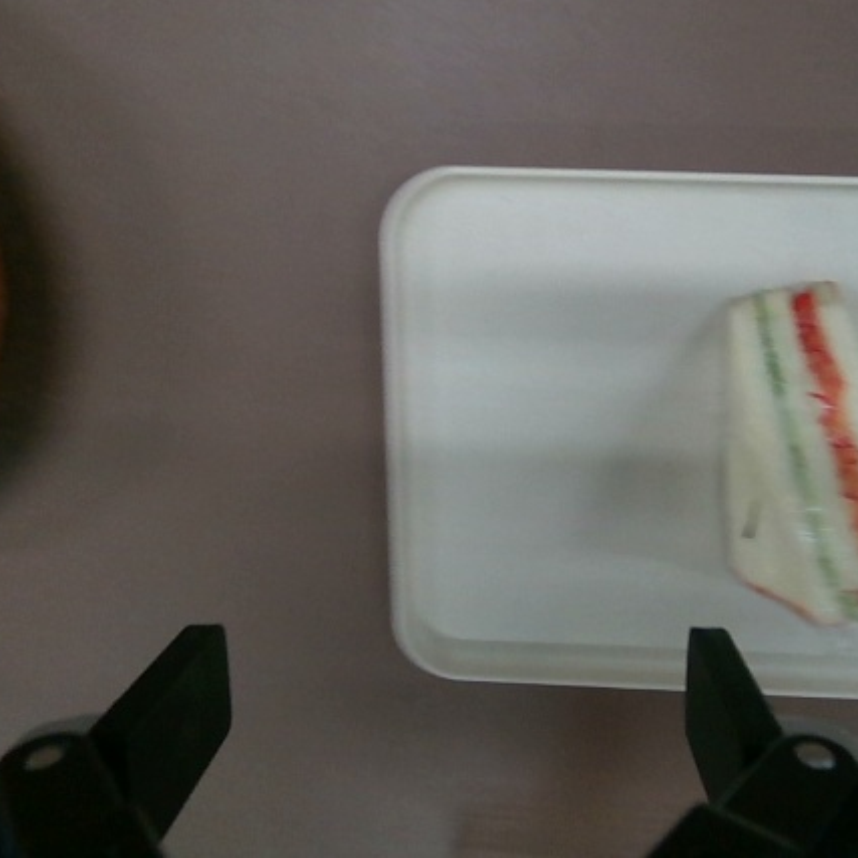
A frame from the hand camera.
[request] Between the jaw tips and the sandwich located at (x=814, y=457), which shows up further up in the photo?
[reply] The sandwich located at (x=814, y=457)
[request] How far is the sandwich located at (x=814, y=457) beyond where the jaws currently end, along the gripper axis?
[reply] 15.1 cm
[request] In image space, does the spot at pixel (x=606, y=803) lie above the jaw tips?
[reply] No
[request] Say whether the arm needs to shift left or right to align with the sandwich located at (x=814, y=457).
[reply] Right
